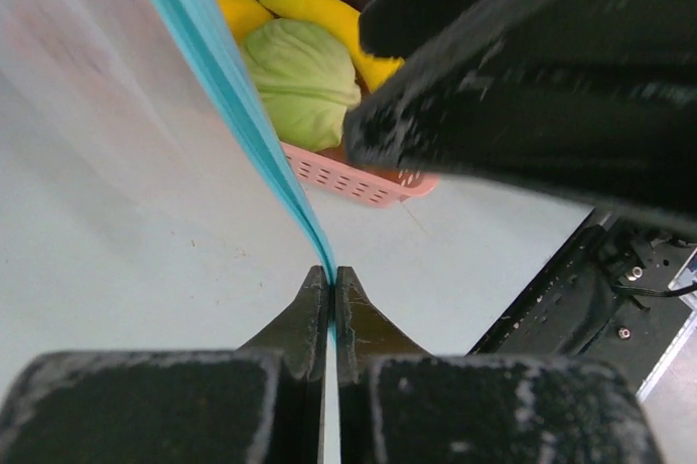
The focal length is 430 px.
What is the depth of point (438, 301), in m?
0.37
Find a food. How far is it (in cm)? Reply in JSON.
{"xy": [296, 3], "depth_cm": 32.9}
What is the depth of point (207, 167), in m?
0.35
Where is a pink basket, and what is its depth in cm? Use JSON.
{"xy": [391, 186], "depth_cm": 29.4}
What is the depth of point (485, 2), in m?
0.07
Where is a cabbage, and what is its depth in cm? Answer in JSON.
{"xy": [296, 56], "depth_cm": 28.5}
